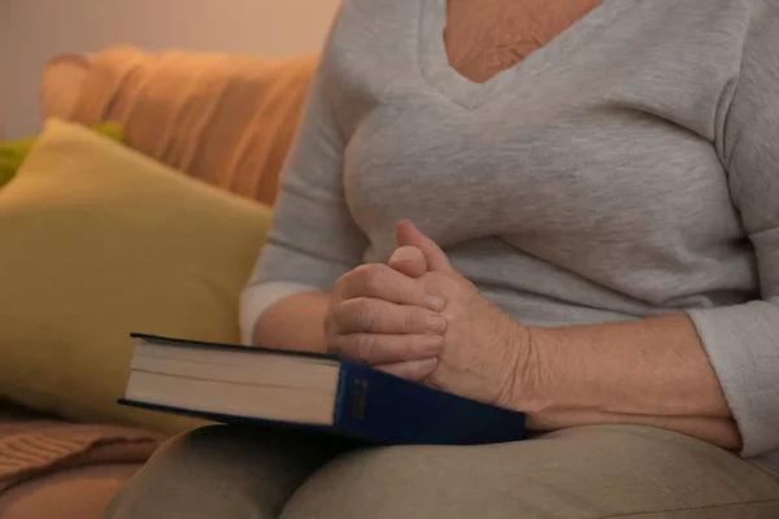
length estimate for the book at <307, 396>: 230 millimeters
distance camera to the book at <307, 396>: 825 millimeters
